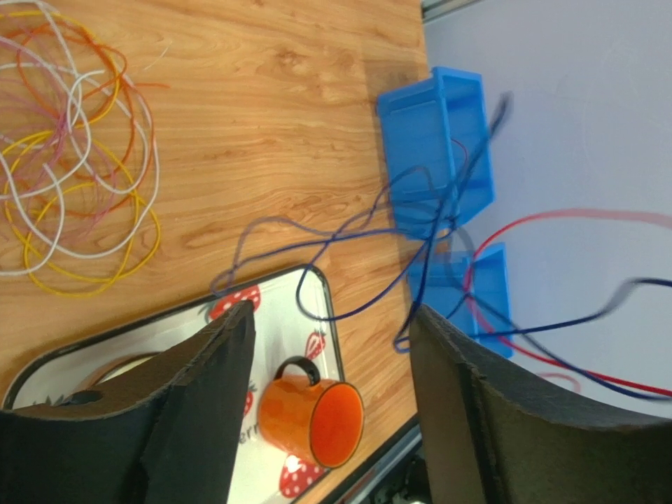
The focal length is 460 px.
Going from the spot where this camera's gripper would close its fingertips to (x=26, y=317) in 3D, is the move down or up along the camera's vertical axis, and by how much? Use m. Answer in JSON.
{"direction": "down", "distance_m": 0.029}

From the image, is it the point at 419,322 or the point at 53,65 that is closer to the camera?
the point at 419,322

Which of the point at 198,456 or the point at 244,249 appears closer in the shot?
the point at 198,456

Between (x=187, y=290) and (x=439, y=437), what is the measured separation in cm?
37.6

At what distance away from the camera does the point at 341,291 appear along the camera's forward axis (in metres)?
0.621

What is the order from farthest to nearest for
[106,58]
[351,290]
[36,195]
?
[351,290], [106,58], [36,195]

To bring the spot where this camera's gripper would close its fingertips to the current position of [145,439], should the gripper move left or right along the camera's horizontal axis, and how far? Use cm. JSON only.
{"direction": "left", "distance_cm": 2.5}

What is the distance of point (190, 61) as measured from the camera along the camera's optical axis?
452 mm

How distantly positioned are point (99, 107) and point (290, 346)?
31.9 centimetres

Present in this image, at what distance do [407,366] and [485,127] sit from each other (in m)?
0.408

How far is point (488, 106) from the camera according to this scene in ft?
2.745

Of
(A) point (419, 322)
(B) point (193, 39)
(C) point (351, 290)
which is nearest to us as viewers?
(A) point (419, 322)

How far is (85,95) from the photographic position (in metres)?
0.375

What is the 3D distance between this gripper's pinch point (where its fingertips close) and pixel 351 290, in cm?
49.0

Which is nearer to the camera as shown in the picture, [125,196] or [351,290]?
[125,196]

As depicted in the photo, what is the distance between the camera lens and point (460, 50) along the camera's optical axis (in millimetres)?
849

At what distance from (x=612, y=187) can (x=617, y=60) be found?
195 millimetres

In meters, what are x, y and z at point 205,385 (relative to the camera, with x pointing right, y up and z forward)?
(-0.027, -0.027, 0.092)

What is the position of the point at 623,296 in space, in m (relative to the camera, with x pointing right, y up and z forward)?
(0.480, -0.074, 0.755)

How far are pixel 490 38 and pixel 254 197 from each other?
0.572m

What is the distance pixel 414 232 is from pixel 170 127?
398mm

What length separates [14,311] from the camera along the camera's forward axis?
1.088ft

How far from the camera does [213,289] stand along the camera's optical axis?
1.526ft

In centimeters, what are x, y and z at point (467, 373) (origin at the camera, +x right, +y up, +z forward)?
(2.5, -2.3, 8.7)

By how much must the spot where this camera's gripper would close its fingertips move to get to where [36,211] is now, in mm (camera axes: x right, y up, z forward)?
(-228, 51, 194)

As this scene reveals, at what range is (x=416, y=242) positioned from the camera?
30.54 inches

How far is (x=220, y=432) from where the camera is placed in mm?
104
